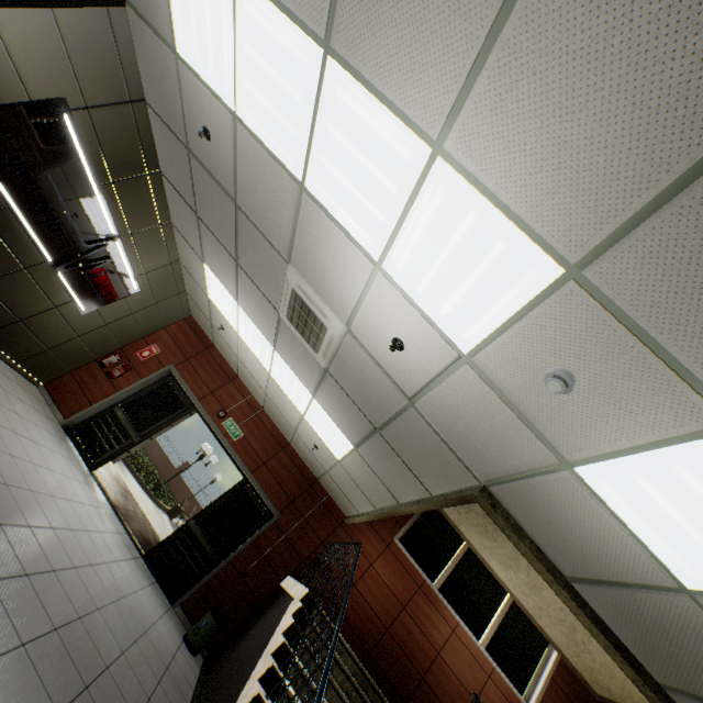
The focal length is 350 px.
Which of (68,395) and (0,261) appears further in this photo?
(68,395)

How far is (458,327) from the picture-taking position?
2.54 m

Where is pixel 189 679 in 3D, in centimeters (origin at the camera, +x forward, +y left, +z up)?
(473, 218, -442)

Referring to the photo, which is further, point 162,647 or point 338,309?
point 162,647

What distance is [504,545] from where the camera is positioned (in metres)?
6.83

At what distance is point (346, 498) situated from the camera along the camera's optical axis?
6.79m

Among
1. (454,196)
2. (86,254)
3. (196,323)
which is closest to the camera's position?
(454,196)

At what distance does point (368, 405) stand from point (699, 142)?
340cm

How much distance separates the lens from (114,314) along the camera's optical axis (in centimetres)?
698

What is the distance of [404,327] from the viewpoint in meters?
2.98

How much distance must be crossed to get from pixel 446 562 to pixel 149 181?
9271mm

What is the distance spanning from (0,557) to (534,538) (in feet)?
14.4

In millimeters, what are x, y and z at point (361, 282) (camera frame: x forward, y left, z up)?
(3098, -92, 605)

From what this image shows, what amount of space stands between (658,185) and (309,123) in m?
2.21

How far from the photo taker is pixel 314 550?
23.2ft

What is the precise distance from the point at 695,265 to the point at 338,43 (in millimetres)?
2210

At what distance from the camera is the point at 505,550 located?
690 centimetres

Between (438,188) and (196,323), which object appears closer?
(438,188)

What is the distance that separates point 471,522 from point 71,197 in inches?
347

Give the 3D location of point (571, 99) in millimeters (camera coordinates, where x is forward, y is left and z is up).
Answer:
(1460, -915, 1047)

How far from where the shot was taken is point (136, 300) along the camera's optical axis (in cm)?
707

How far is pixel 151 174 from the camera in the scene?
17.3 ft

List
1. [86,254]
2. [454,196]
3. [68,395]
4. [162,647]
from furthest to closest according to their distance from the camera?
[68,395]
[86,254]
[162,647]
[454,196]
